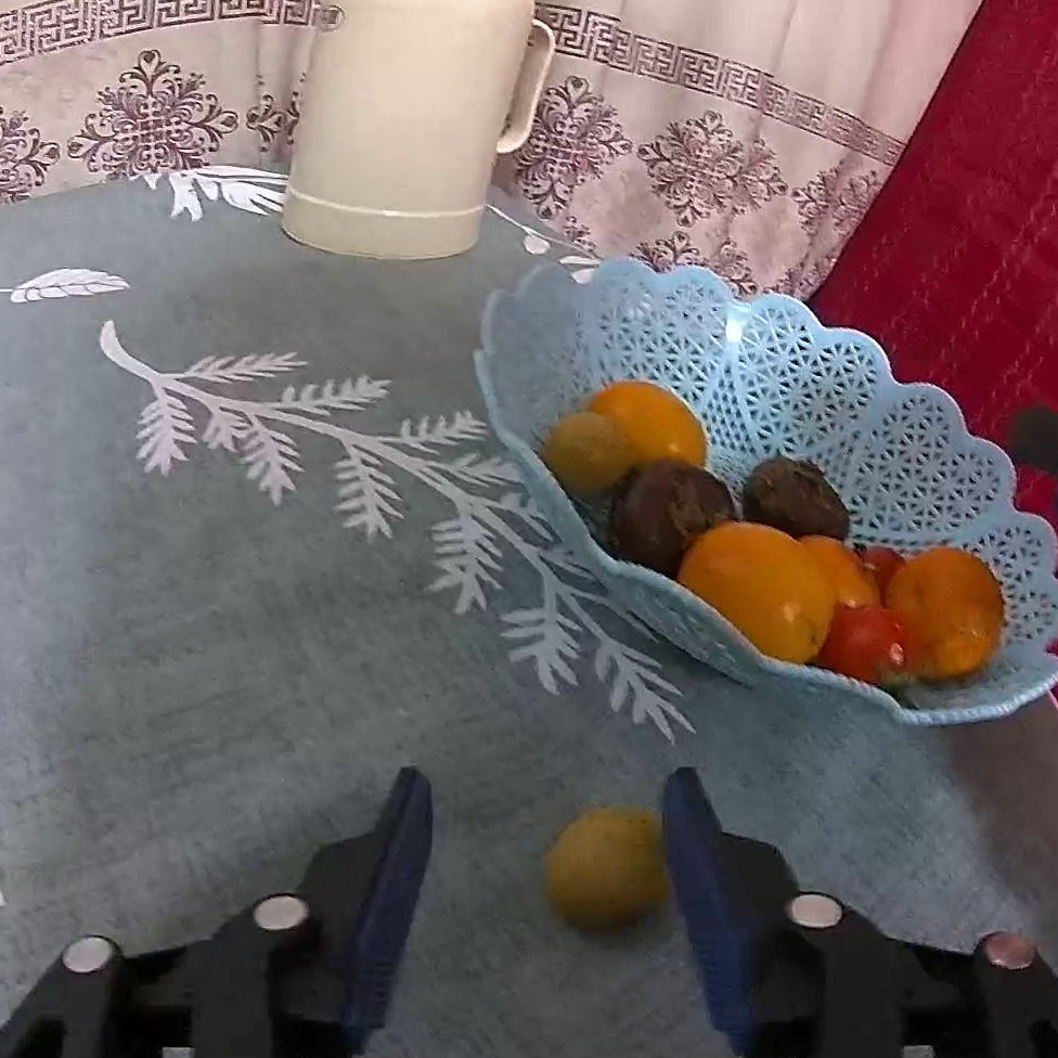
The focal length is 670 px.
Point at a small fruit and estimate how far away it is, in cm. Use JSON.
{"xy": [750, 572], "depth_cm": 15.3}
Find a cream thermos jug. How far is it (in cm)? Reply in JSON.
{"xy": [430, 59], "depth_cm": 24.9}
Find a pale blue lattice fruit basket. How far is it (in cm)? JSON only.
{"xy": [774, 382], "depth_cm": 26.9}
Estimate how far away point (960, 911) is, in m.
0.140
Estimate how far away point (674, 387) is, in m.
0.264
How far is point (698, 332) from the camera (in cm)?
26.2
